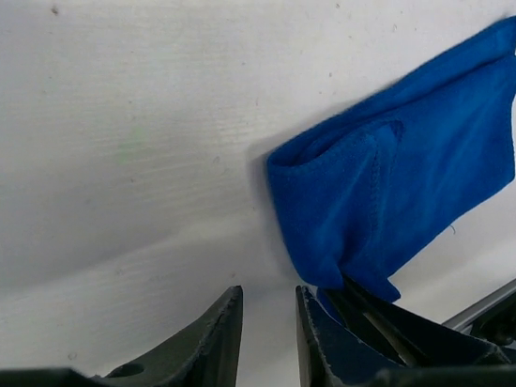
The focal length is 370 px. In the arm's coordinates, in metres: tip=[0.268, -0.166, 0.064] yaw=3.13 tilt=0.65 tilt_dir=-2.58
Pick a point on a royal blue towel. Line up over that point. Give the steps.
Royal blue towel: pixel (372, 182)
Where the gripper would land: (216, 233)
Offset right in the image ≈ 0.096 m
Offset up in the image ≈ 0.012 m
Image right, in the arm's axes = (cos(yaw), sin(yaw)) = (cos(3.13), sin(3.13)) = (-1.000, 0.012)
Image up, in the arm's axes = (-sin(yaw), cos(yaw)) = (-0.012, -1.000)
Move = offset right × image right + offset up × image up = 0.096 × (-1.000, 0.012) + 0.012 × (-0.012, -1.000) = (-0.096, -0.011) m
New position = tip + move = (0.268, -0.166) + (-0.096, -0.011) = (0.172, -0.177) m
Distance to move = √((-0.096)² + (-0.011)²) = 0.097 m
Lined up before moving (within 0.02 m)? 0.097 ≥ 0.02, so no
